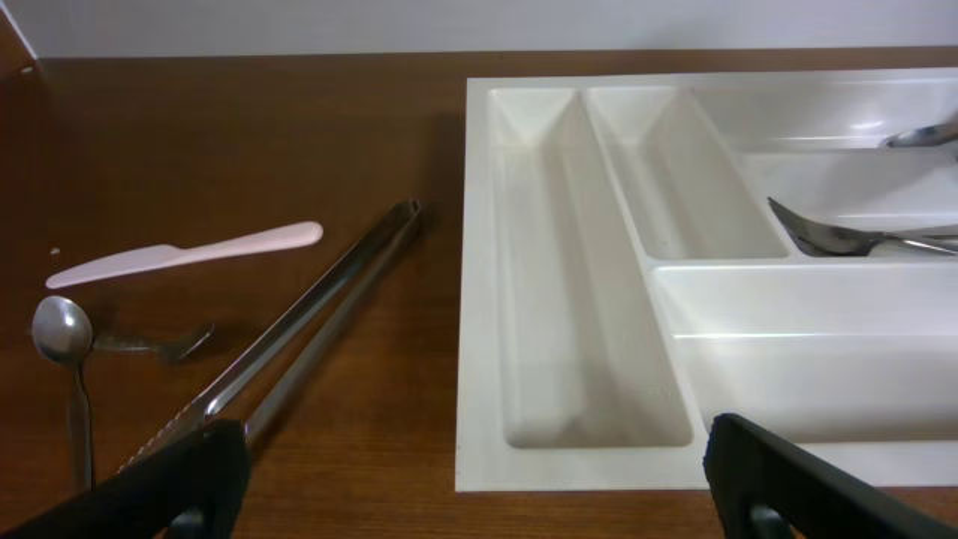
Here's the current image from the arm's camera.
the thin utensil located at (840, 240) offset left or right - right: 24.2 centimeters
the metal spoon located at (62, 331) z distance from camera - 26.7 centimeters
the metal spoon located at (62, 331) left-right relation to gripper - left
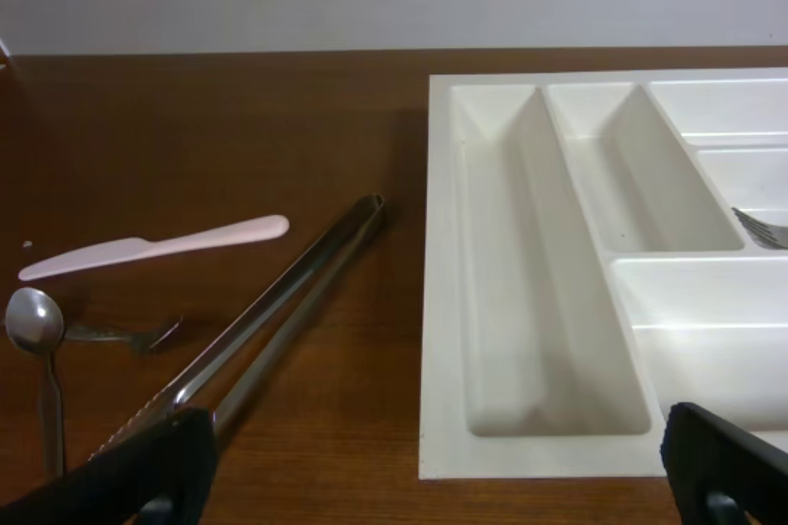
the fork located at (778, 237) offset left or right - right: 23.1 centimeters
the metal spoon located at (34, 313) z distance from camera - 26.7 centimeters
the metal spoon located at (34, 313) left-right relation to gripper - left
